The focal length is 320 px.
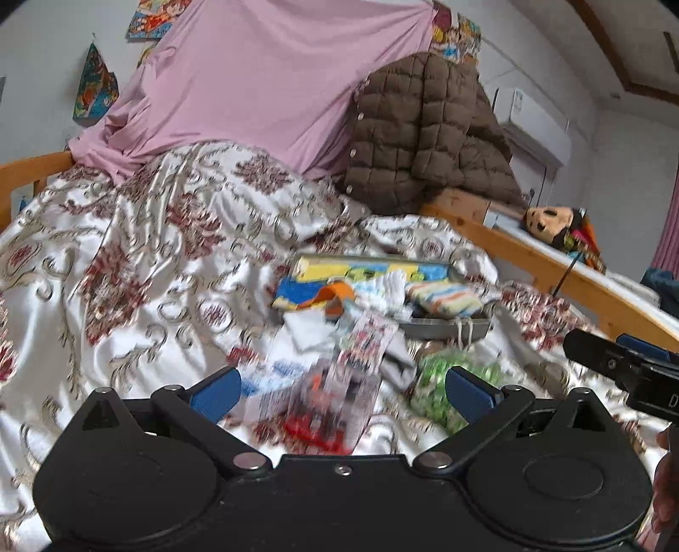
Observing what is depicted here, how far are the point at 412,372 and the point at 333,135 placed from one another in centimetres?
109.3

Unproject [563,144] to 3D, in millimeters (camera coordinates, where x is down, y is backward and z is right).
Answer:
(-1053, -1651, 1549)

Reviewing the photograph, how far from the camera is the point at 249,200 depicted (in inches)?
27.97

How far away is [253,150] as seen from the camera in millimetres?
870

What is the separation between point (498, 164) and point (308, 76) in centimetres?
80.3

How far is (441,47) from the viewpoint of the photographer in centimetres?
118.4

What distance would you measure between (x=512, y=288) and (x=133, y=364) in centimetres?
66.6

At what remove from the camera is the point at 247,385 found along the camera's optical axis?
0.295 m

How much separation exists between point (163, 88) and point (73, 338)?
962 millimetres

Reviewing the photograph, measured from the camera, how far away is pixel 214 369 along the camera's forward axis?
33.1 centimetres

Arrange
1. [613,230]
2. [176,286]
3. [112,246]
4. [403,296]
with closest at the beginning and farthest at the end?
1. [112,246]
2. [176,286]
3. [403,296]
4. [613,230]

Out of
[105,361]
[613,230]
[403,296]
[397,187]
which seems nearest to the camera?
[105,361]

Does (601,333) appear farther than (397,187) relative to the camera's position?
No

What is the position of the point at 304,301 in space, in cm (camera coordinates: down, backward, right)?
(1.2, -53.1, -6.5)

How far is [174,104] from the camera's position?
827mm

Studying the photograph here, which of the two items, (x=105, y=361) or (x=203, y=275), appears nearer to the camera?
(x=105, y=361)

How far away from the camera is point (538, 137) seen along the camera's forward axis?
1.519m

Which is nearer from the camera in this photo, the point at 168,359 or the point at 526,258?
the point at 168,359

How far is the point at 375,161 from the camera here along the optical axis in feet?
3.309

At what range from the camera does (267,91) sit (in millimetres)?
1003

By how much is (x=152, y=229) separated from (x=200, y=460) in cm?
59.3

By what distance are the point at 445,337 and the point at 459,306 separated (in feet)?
0.192

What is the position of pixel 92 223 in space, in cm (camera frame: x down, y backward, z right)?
(-11.7, -39.8, -41.8)
